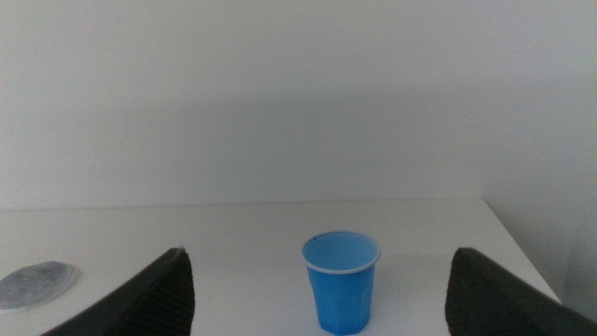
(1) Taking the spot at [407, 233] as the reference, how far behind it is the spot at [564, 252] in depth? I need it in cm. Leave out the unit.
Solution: 9.9
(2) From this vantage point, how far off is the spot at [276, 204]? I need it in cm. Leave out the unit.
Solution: 66.9
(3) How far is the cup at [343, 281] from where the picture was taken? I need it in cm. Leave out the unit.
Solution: 35.0
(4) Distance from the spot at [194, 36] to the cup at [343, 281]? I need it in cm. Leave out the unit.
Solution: 41.1
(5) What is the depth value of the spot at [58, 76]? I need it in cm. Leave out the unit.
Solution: 62.7
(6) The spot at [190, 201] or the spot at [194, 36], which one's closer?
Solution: spot at [194, 36]
